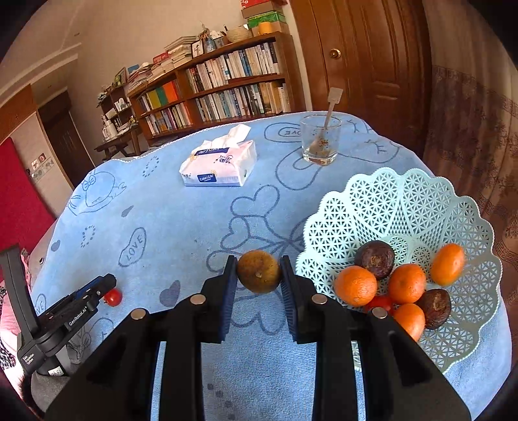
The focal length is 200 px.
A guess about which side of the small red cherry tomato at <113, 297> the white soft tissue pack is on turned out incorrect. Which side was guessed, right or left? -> left
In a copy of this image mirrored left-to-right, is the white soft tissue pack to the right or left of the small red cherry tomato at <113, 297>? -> left
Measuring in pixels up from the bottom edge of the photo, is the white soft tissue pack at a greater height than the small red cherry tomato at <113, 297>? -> yes
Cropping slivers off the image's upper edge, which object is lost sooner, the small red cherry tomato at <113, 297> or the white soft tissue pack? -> the white soft tissue pack
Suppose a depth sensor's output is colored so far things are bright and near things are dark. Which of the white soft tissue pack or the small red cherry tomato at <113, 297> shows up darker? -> the small red cherry tomato
